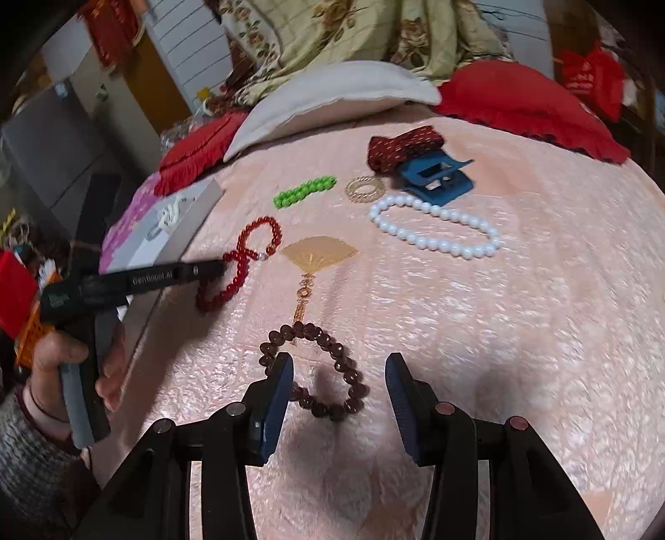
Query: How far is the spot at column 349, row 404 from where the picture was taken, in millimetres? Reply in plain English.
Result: From the viewpoint of this photo, the spot at column 349, row 404 is 139 mm away.
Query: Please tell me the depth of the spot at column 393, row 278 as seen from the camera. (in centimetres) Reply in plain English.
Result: The depth of the spot at column 393, row 278 is 18.3 cm.
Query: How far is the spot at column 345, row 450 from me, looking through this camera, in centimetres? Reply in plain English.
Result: Seen from the camera, the spot at column 345, row 450 lies at a depth of 12.5 cm.
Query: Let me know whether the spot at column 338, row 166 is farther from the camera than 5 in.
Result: Yep.
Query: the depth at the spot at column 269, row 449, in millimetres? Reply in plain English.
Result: The spot at column 269, row 449 sits 67 mm from the camera.
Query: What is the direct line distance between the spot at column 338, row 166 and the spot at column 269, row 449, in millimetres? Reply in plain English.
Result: The vector from the spot at column 338, row 166 to the spot at column 269, row 449 has a length of 323 mm.
